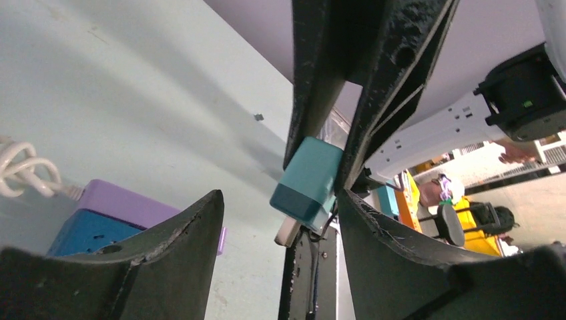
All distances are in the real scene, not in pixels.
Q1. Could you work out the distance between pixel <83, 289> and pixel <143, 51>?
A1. Looks like 448 mm.

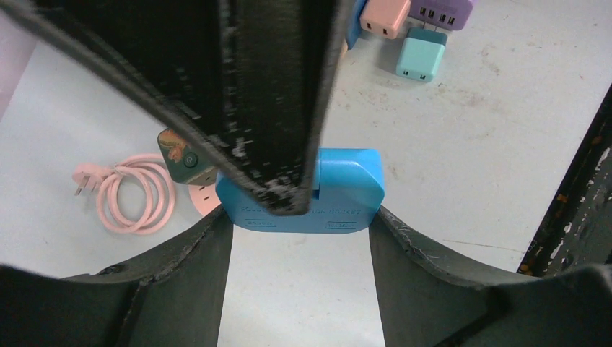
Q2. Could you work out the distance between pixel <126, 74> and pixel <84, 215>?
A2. Looks like 451 mm.

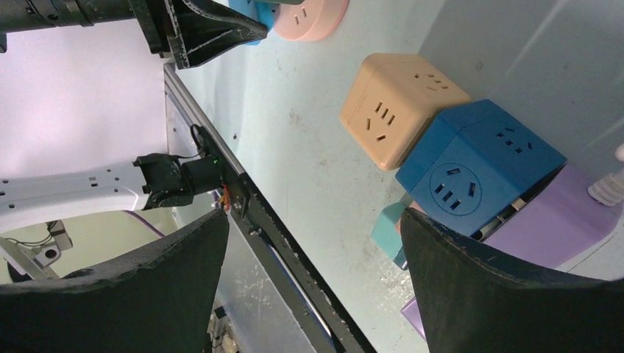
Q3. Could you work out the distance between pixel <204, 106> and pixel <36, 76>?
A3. Looks like 318 mm.

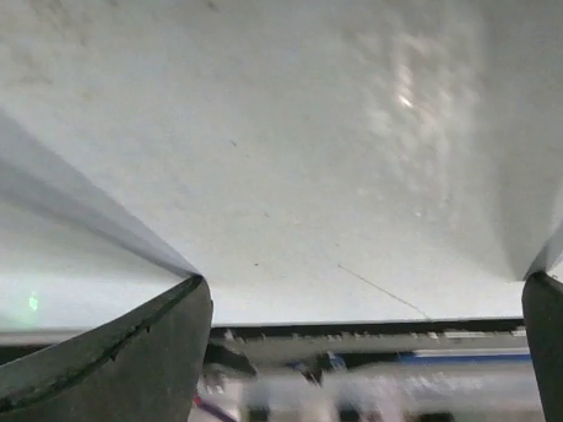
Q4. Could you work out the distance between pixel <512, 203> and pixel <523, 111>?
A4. Looks like 31 mm.

